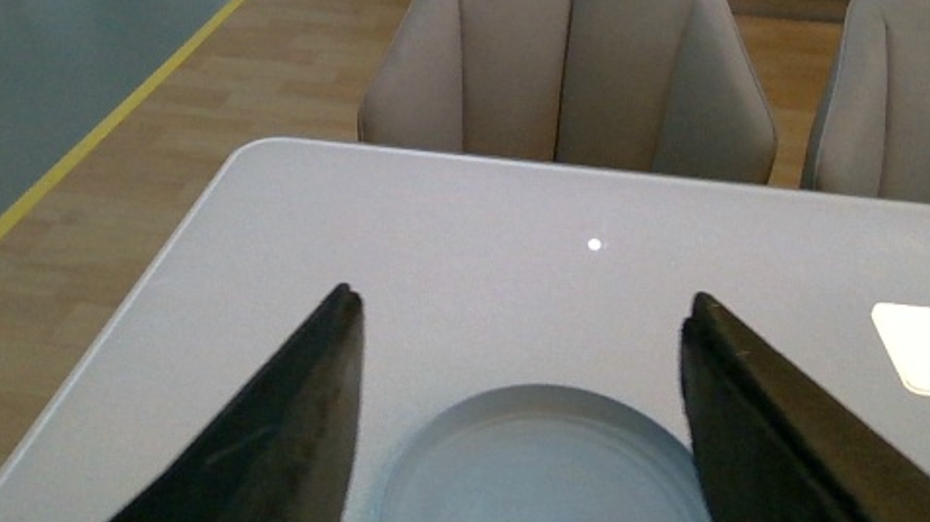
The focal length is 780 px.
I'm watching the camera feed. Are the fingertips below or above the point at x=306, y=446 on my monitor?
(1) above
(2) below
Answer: 1
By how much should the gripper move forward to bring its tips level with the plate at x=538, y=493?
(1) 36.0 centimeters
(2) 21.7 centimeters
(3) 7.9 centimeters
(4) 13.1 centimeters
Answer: 2
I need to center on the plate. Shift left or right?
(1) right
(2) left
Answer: 1
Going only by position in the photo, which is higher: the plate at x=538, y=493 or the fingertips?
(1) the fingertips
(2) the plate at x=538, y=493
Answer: 1
